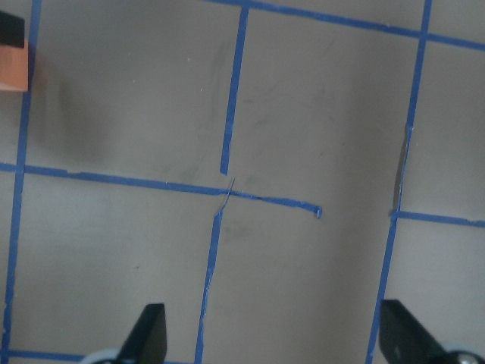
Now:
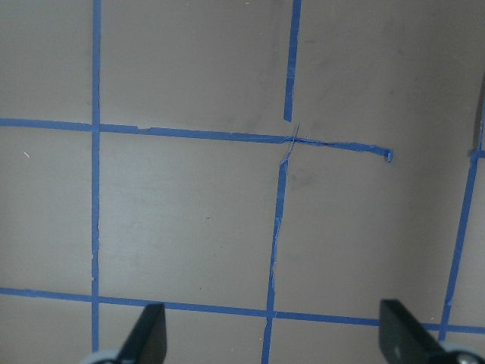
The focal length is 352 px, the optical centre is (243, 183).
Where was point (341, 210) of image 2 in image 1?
[272, 263]
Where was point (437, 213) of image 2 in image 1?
[361, 268]
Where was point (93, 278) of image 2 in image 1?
[5, 330]
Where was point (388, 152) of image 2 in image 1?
[317, 208]
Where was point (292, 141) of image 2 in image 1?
[227, 194]
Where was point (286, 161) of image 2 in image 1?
[220, 213]
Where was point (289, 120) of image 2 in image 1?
[225, 174]
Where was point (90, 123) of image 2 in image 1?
[14, 163]
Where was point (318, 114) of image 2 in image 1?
[253, 169]
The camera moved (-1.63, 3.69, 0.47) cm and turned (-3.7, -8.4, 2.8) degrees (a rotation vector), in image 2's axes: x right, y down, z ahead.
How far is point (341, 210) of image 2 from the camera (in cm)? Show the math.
In image 1: (272, 263)
Lens distortion: small
With the camera's turn undone = (272, 263) rotated by (3.7, 8.4, -2.8) degrees = (328, 238)
Shift in y = 238 − 210 = 28 px
Pixels from centre = 238 − 183 = 55 px
Depth = (focal length × move down − pixels from centre × move ahead) / shift = (352 × 3.69 − 55 × 0.47) / 28 = (1298.88 − 25.85) / 28 = 1273.03 / 28 = 45.5 cm
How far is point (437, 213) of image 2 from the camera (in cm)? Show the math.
In image 1: (361, 268)
Lens distortion: small
With the camera's turn undone = (361, 268) rotated by (3.7, 8.4, -2.8) degrees = (424, 241)
Shift in y = 241 − 213 = 28 px
Pixels from centre = 241 − 183 = 58 px
Depth = (focal length × move down − pixels from centre × move ahead) / shift = (352 × 3.69 − 58 × 0.47) / 28 = (1298.88 − 27.26) / 28 = 1271.62 / 28 = 45.4 cm
